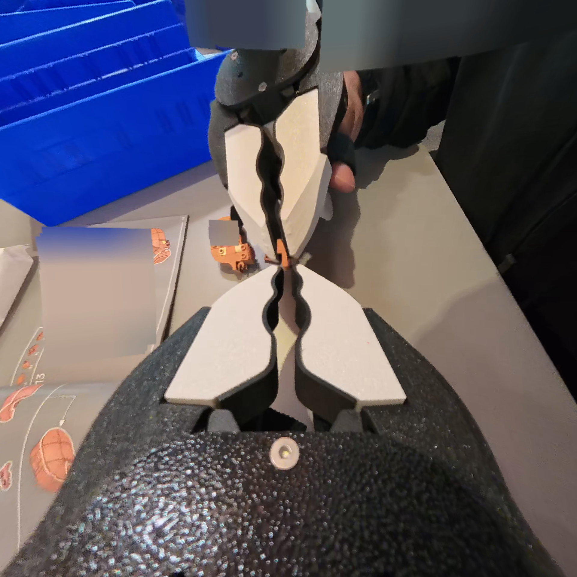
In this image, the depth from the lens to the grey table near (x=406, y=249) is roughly 24 centimetres.
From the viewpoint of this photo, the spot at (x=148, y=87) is 23 centimetres away.
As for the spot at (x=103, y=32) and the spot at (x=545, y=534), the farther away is the spot at (x=103, y=32).
